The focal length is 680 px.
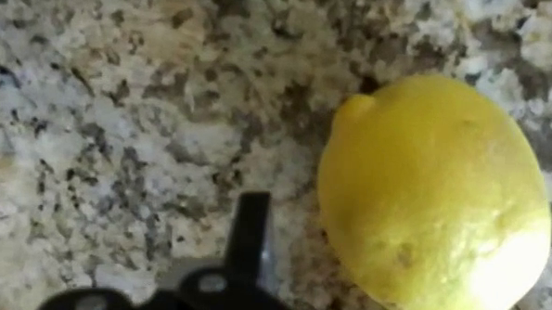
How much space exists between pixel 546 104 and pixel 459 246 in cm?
6.7

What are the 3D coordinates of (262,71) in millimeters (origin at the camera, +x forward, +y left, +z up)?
(205, 4, 25)

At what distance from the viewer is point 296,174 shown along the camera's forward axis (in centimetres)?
21.2

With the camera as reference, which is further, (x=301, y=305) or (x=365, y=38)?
(x=301, y=305)

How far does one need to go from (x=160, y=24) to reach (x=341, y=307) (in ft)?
0.349

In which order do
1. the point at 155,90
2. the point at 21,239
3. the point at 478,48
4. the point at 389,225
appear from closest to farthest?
the point at 389,225, the point at 478,48, the point at 155,90, the point at 21,239

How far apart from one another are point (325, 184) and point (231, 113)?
0.055 meters

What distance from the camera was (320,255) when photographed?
219mm

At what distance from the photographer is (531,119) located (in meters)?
0.195

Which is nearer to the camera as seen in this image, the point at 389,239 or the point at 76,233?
the point at 389,239

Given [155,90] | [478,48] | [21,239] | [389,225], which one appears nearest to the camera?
[389,225]

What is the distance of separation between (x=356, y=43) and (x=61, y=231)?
0.380 ft

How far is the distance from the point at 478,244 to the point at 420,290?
0.68 inches

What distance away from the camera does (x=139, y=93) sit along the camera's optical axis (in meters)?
0.214

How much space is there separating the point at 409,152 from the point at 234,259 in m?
0.050

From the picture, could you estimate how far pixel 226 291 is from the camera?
0.114 meters

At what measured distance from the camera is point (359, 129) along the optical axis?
0.161 metres

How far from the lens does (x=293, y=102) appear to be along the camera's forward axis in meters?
0.206

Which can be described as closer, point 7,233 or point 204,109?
point 204,109

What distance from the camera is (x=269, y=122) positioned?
0.209m

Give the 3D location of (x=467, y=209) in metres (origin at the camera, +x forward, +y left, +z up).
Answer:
(0.149, -0.043, -0.012)

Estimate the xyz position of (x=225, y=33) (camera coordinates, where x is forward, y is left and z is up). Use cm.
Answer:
(20.4, 1.5, 3.6)

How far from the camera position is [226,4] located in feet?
0.662
